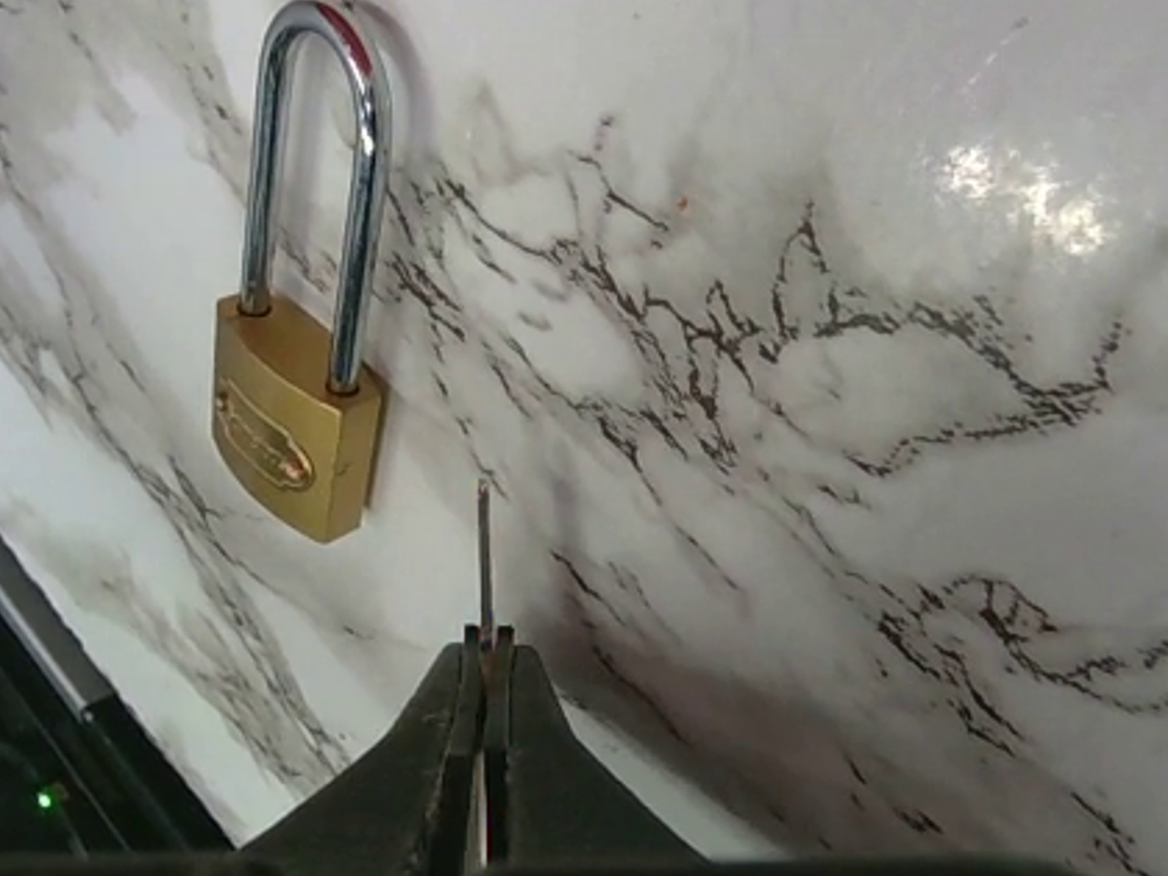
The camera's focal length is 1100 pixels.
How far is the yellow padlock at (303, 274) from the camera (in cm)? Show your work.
Real span: about 7.3 cm
Edges: (293, 525), (315, 0)
Apparent span = sqrt((315 - 293)^2 + (525 - 0)^2) = 525 px
Depth = focal length * real span / apparent span = 1100 * 7.3 / 525 = 15.3 cm
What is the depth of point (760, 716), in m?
0.128
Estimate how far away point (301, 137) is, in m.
0.147
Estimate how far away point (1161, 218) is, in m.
0.080
